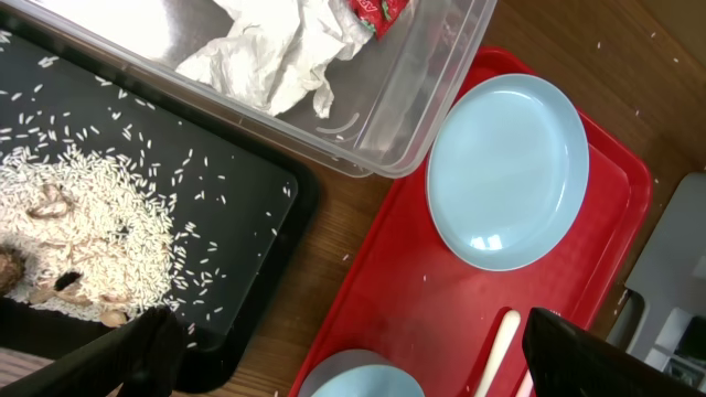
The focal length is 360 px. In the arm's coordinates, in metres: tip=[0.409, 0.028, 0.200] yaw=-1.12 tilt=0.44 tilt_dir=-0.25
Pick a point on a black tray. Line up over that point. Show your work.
Black tray: pixel (40, 332)
Where the gripper would land: (278, 209)
Error right in the picture ≈ -0.167 m
Error up in the picture ≈ -0.080 m
Picture right, in the arm's axes = (cos(yaw), sin(yaw)) = (cos(-1.12), sin(-1.12)) = (0.436, -0.900)
Picture up, in the arm's axes = (-sin(yaw), cos(yaw)) = (0.900, 0.436)
Move = error right × picture right + error up × picture up = -0.167 × (0.436, -0.900) + (-0.080) × (0.900, 0.436) = (-0.145, 0.115) m
Goal = tip + move = (0.409, 0.028) + (-0.145, 0.115) = (0.264, 0.143) m
Length of the move = √((-0.145)² + 0.115²) = 0.185 m
Lined up to begin with (within 0.02 m)? 0.185 ≥ 0.02, so no
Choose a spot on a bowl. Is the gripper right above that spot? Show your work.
Bowl: pixel (509, 161)
Where the gripper would land: (278, 209)
Error right in the picture ≈ 0.225 m
Error up in the picture ≈ 0.042 m
Picture right, in the arm's axes = (cos(yaw), sin(yaw)) = (cos(-1.12), sin(-1.12)) = (0.436, -0.900)
Picture up, in the arm's axes = (-sin(yaw), cos(yaw)) = (0.900, 0.436)
Move = error right × picture right + error up × picture up = 0.225 × (0.436, -0.900) + 0.042 × (0.900, 0.436) = (0.136, -0.184) m
Goal = tip + move = (0.409, 0.028) + (0.136, -0.184) = (0.545, -0.156) m
Length of the move = √(0.136² + (-0.184)²) = 0.229 m
Lined up (within 0.02 m)? 0.229 ≥ 0.02, so no
